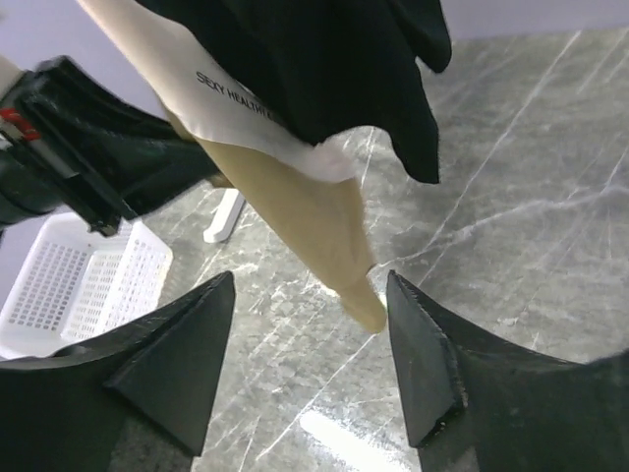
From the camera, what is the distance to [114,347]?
0.254 ft

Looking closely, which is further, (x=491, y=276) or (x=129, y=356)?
(x=491, y=276)

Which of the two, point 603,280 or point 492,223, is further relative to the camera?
point 492,223

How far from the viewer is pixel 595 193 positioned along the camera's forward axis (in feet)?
1.212

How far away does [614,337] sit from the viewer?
320mm

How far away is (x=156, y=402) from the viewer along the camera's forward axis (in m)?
0.083

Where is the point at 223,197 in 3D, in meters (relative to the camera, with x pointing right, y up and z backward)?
(-0.162, 0.061, -0.636)

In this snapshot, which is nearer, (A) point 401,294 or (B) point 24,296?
(A) point 401,294

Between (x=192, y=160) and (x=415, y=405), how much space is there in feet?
0.725

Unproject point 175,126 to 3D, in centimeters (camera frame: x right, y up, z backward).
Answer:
(-9.8, 7.2, -25.7)

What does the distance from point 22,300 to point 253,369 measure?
1.759ft

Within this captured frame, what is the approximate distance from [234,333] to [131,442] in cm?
48.2

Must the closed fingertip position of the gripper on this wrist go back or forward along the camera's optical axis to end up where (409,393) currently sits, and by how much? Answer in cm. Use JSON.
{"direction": "back", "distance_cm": 3.8}

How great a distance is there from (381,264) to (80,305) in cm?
64.8

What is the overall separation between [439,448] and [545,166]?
402 mm

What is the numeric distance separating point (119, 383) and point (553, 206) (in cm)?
41.8

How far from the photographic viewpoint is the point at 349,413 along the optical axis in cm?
41.1

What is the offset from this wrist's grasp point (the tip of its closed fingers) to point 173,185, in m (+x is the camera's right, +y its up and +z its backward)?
(-0.099, 0.053, -0.122)

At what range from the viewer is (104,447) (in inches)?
2.65

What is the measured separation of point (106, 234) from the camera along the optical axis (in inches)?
10.33

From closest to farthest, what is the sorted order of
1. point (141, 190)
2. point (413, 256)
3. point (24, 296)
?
point (141, 190)
point (413, 256)
point (24, 296)

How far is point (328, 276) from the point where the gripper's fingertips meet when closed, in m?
0.163

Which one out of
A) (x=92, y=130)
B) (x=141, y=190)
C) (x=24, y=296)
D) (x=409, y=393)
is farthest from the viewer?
(x=24, y=296)

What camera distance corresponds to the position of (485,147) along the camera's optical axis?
0.449m

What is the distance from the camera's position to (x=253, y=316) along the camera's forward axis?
0.532 metres

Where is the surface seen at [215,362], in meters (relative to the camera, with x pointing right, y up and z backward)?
(-0.035, -0.042, -0.127)

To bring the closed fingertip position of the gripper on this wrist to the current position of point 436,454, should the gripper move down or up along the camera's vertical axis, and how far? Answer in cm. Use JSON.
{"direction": "down", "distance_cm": 3.1}
